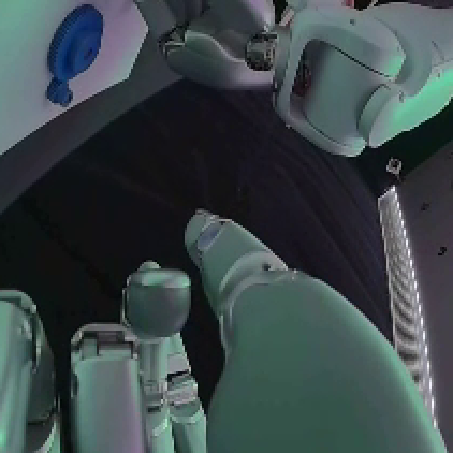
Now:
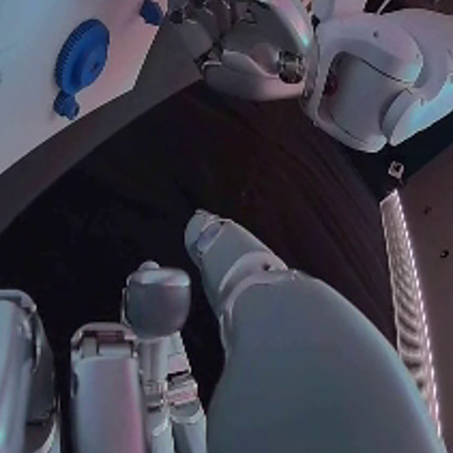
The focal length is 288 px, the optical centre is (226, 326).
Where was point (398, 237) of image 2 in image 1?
[396, 236]
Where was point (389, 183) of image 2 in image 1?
[387, 180]
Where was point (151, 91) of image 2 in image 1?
[146, 81]
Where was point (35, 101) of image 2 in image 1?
[27, 88]
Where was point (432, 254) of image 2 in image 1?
[430, 252]
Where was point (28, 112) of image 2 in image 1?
[21, 99]
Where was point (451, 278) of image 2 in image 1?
[448, 275]
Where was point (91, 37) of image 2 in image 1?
[84, 23]
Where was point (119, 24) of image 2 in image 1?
[113, 11]
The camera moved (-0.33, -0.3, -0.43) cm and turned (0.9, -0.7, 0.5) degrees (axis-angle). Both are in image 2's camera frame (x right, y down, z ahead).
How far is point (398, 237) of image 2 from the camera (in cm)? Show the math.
Same point in image 1: (396, 236)
Lens distortion: too large to triangulate
Depth ≈ 221.6 cm
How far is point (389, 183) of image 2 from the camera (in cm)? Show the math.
Same point in image 1: (387, 180)
Lens distortion: too large to triangulate
Depth ≈ 251.6 cm
